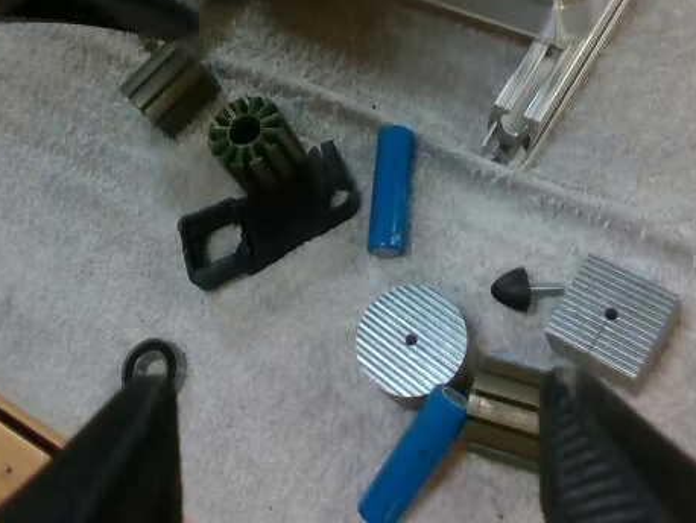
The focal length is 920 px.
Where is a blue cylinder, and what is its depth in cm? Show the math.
Position in the image: (395, 139)
Opposite edges: (386, 258), (396, 127)
Apparent size = √((396 - 386)² + (258 - 127)²) = 131 px
Real size ≈ 6.5 cm
Depth = focal length · real size / apparent size = 920 · 6.5 / 131 = 45.6 cm
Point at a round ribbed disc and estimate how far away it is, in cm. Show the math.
Position in the image: (412, 336)
Opposite edges: (412, 286), (412, 397)
Apparent size = 397 - 286 = 111 px
Real size ≈ 4.8 cm
Depth = focal length · real size / apparent size = 920 · 4.8 / 111 = 39.8 cm
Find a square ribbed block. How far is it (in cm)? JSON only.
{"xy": [611, 324], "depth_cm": 37.0}
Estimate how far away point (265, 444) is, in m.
0.420
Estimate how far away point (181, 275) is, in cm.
47.0
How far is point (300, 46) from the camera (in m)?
0.509
